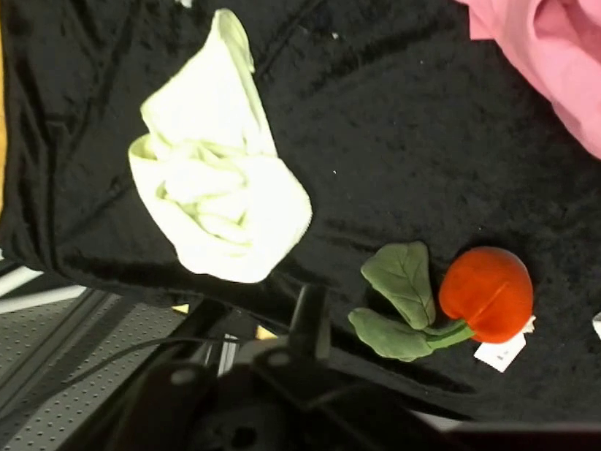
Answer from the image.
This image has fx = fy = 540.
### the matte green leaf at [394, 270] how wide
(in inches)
2.6

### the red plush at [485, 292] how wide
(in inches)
3.0

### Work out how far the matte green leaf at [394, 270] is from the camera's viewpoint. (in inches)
18.4

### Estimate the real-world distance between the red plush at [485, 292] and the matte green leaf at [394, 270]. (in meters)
0.082

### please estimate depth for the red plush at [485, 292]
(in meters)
0.427

